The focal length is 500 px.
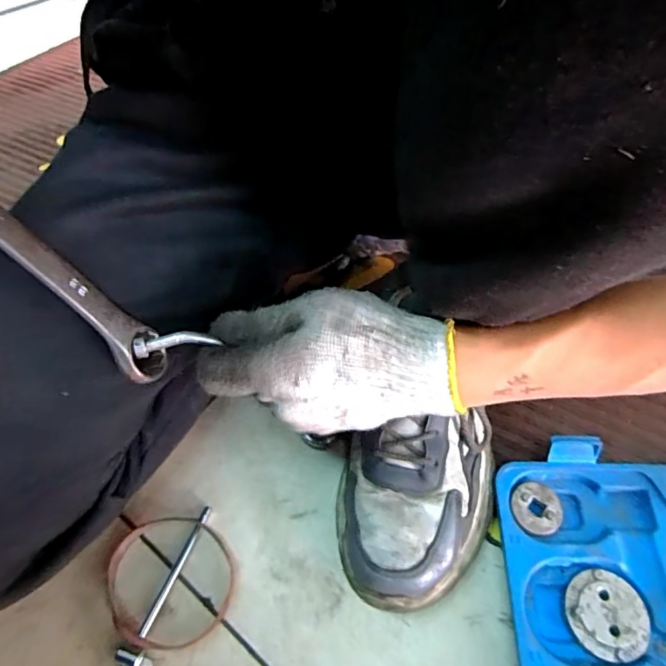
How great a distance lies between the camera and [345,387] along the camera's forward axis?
26.8 centimetres

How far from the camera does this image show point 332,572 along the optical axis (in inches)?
14.37

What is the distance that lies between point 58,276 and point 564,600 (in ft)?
1.204

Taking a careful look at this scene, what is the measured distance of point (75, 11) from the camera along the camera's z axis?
1.171 m

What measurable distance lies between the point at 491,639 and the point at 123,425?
0.271m

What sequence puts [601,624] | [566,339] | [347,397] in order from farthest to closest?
[601,624]
[347,397]
[566,339]

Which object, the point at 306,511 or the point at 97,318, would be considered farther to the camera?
the point at 306,511

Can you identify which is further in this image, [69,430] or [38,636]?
[38,636]

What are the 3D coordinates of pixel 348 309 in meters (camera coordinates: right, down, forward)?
(0.009, -0.013, 0.274)

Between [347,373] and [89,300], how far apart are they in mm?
142

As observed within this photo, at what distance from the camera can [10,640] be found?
346 millimetres

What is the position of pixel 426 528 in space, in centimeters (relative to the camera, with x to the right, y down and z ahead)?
(6.1, 12.6, 33.4)

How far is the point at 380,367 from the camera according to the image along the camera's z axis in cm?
26.7

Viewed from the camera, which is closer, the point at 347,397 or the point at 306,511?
the point at 347,397

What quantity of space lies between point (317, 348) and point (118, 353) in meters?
0.110

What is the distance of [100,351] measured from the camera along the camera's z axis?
0.977 feet

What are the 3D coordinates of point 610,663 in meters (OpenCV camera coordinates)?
(0.169, 0.200, 0.311)

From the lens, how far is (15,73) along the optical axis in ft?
2.862

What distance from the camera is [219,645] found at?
0.340m

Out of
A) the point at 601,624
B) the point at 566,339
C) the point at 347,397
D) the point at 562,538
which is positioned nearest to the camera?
the point at 566,339

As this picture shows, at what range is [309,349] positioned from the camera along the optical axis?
0.264 m

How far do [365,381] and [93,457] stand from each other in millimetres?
162

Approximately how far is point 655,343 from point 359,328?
0.143 meters
